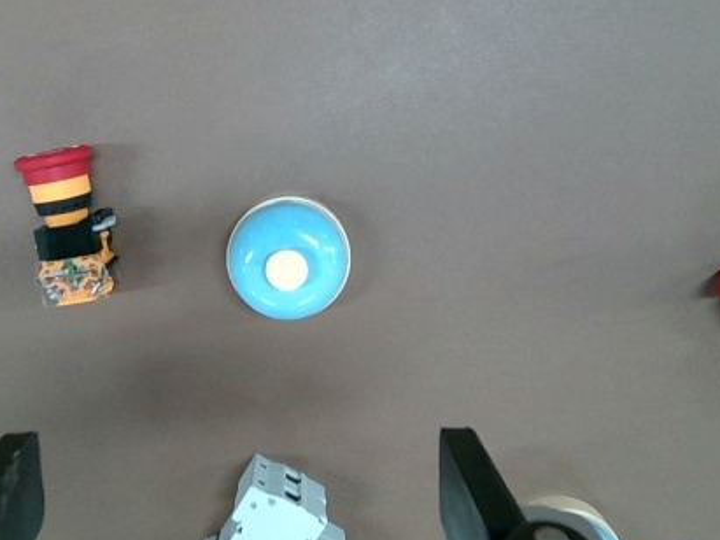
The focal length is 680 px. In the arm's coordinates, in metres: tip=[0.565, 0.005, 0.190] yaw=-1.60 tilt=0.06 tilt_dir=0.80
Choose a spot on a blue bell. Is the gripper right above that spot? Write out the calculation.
Blue bell: at (288, 256)
Going straight down, the gripper lands at: (274, 296)
Gap right in the image ~ 0.007 m
Gap up in the image ~ 0.019 m
Image right, in the arm's axes = (cos(yaw), sin(yaw)) = (cos(-1.60), sin(-1.60)) = (-0.029, -1.000)
Image up, in the arm's axes = (-sin(yaw), cos(yaw)) = (1.000, -0.029)
Move = gap right * image right + gap up * image up = 0.007 * (-0.029, -1.000) + 0.019 * (1.000, -0.029) = (0.019, -0.008) m
New position = tip + move = (0.565, 0.005) + (0.019, -0.008) = (0.584, -0.003) m
Distance to move = sqrt(0.019**2 + (-0.008)**2) = 0.021 m
Lined up (within 0.02 m)? 0.021 >= 0.02, so no
